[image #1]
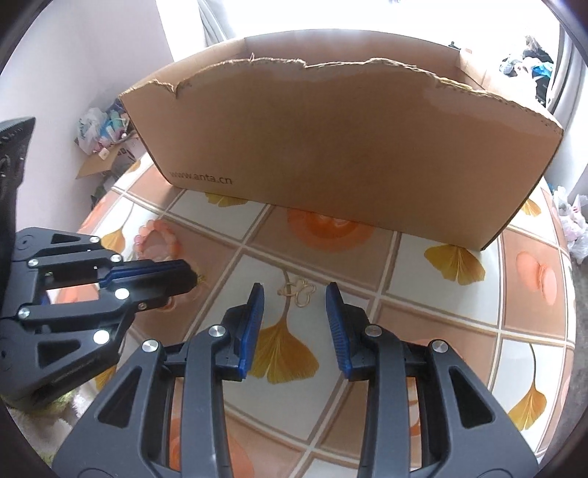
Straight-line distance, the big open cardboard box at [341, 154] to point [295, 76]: 46 mm.
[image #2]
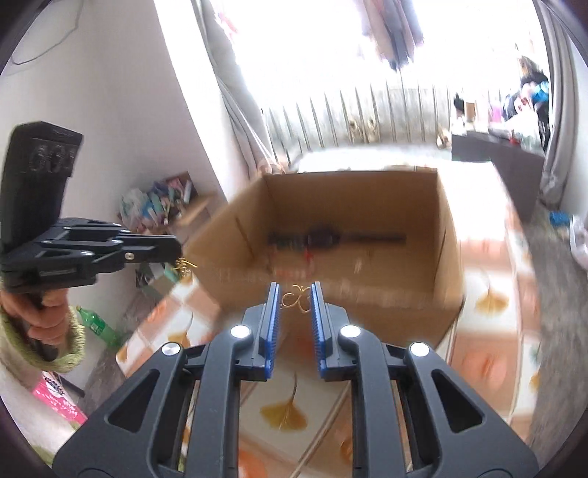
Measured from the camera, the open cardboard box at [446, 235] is 200 mm away.
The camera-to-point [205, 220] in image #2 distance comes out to 1151 mm.
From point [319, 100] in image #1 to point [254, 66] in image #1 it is 33 mm.
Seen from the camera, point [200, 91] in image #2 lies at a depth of 840 mm.
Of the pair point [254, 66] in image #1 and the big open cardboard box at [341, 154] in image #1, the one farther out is the big open cardboard box at [341, 154] in image #1.
